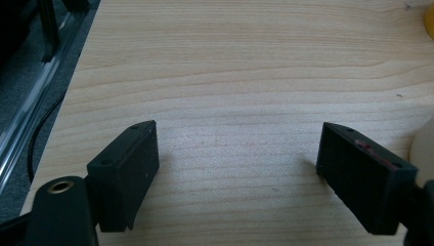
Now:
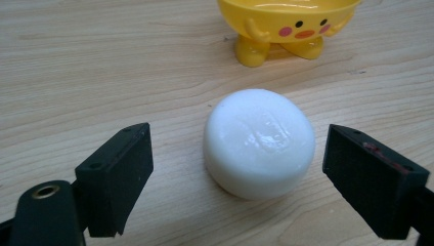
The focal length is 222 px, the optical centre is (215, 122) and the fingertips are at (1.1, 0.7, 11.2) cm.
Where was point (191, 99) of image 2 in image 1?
[371, 83]
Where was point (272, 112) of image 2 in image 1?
out of view
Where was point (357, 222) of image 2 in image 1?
out of view
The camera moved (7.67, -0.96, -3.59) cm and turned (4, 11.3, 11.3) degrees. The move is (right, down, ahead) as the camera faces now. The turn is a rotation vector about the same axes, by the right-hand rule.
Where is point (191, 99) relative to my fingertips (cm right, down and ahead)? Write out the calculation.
Match in image 1: (371, 83)
Lens distortion: small
Without the rotation = (371, 83) rotated by (-4, -11.3, -11.3) degrees = (304, 80)
Parallax in x = 304 - 191 = 113 px
Pixels from centre = 304 - 215 = 89 px
Depth = (focal length * move right - pixels from centre * move ahead) / parallax = (222 * 7.67 - 89 * (-3.59)) / 113 = (1702.74 - (-319.51)) / 113 = 2022.25 / 113 = 17.9 cm
Right of the camera = (x - centre x) * depth / focal length = (191 - 215) * 17.9 / 222 = -1.9 cm
Down from the camera = (y - centre y) * depth / focal length = (99 - 122) * 17.9 / 222 = -1.9 cm
From the fingertips = (right, down, depth) - fingertips = (-1.9, -1.9, 17.9) - (1.1, 0.7, 11.2) = (-3.0, -2.6, 6.7) cm
Would closing now pinch that exact spot? no
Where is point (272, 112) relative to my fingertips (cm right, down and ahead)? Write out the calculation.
Match in image 1: out of view, so can't triangulate
Estimated depth: about 12.8 cm
Right of the camera = (x - centre x) * depth / focal length = (272 - 215) * 12.8 / 222 = 3.3 cm
Down from the camera = (y - centre y) * depth / focal length = (112 - 122) * 12.8 / 222 = -0.6 cm
From the fingertips = (right, down, depth) - fingertips = (3.3, -0.6, 12.8) - (1.1, 0.7, 11.2) = (2.2, -1.3, 1.6) cm
Would closing now pinch that exact spot? no
